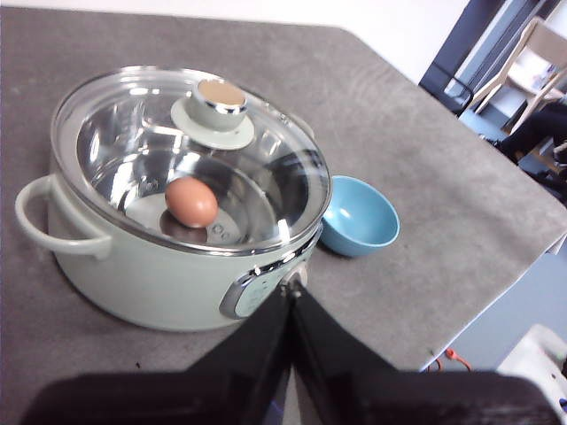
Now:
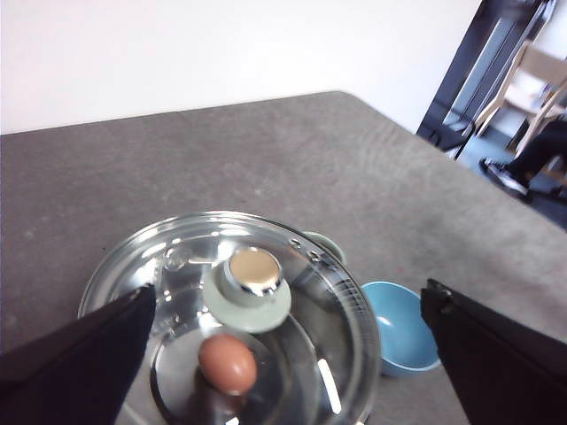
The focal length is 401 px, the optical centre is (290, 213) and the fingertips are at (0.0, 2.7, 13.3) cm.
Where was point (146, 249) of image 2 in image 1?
[127, 89]
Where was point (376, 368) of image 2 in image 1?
[324, 205]
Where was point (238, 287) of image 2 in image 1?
[204, 102]
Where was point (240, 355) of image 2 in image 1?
[204, 195]
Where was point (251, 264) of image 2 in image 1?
[218, 92]
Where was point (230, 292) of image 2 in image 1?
[197, 110]
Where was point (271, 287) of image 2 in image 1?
[235, 109]
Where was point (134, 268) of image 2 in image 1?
[113, 101]
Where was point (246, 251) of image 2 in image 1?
[216, 81]
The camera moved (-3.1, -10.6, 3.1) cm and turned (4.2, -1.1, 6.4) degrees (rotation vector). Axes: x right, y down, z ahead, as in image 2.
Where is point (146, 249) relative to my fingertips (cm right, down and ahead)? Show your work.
Match in image 1: (127, 89)
Lens distortion: small
Without the rotation = (127, 89) rotated by (-4.2, 1.1, -6.4) degrees = (128, 139)
Disparity in y = 139 − 249 = -110 px
Pixels from centre = 139 − 213 = -74 px
Depth = (focal length × move down − pixels from centre × move ahead) ÷ disparity = (401 × (-10.6) − (-74) × 3.1) ÷ (-110) = (-4250.6 − (-229.4)) ÷ (-110) = -4021.2 ÷ (-110) = 36.6 cm
Right of the camera = (x − centre x) × depth ÷ focal length = (146 − 290) × 36.6 ÷ 401 = -13.1 cm
Down from the camera = (y − centre y) × depth ÷ focal length = (249 − 213) × 36.6 ÷ 401 = 3.3 cm
From the fingertips = (right, down, depth) − fingertips = (-13.1, 3.3, 36.6) − (0.0, 2.7, 13.3) = (-13.1, 0.6, 23.3) cm
Would the fingertips close on that exact spot? no
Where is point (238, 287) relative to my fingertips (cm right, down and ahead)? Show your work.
Match in image 1: (204, 102)
Lens distortion: small
Without the rotation = (204, 102) rotated by (-4.2, 1.1, -6.4) degrees = (203, 143)
Disparity in y = 143 − 287 = -144 px
Pixels from centre = 143 − 213 = -70 px
Depth = (focal length × move down − pixels from centre × move ahead) ÷ disparity = (401 × (-10.6) − (-70) × 3.1) ÷ (-144) = (-4250.6 − (-217)) ÷ (-144) = -4033.6 ÷ (-144) = 28.0 cm
Right of the camera = (x − centre x) × depth ÷ focal length = (238 − 290) × 28.0 ÷ 401 = -3.6 cm
Down from the camera = (y − centre y) × depth ÷ focal length = (287 − 213) × 28.0 ÷ 401 = 5.2 cm
From the fingertips = (right, down, depth) − fingertips = (-3.6, 5.2, 28.0) − (0.0, 2.7, 13.3) = (-3.6, 2.5, 14.7) cm
Would the fingertips close on that exact spot? no
